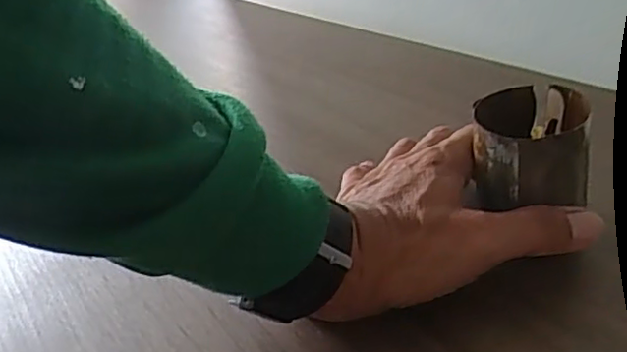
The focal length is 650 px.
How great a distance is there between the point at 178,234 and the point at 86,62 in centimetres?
6.9

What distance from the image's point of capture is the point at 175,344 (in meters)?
0.327

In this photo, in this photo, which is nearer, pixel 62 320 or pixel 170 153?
pixel 170 153

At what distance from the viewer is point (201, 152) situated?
24.1 cm

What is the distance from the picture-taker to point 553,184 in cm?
31.3

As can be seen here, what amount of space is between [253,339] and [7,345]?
13.8 cm

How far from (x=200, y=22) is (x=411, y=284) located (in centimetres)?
65.6

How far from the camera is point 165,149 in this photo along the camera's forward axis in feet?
0.751

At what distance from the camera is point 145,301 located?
0.364 metres

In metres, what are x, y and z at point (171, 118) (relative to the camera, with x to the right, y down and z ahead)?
(-0.050, -0.020, 0.231)

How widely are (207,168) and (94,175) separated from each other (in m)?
0.041

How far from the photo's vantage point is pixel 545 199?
0.316 meters

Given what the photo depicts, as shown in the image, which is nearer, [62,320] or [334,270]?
[334,270]

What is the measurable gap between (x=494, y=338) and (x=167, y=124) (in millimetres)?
178

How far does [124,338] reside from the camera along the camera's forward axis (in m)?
0.340

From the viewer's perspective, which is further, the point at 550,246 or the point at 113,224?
the point at 550,246

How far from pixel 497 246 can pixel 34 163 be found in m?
0.195

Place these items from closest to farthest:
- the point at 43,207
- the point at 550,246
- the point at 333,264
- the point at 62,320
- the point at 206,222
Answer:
1. the point at 43,207
2. the point at 206,222
3. the point at 333,264
4. the point at 550,246
5. the point at 62,320

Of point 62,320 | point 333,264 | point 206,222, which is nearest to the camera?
point 206,222

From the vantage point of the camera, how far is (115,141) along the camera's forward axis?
0.216 meters

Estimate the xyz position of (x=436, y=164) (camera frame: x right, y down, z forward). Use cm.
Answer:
(6.2, -0.6, 32.8)

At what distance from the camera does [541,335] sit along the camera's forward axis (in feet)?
0.974

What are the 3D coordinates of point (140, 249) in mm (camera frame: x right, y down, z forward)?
(-63, 27, 237)
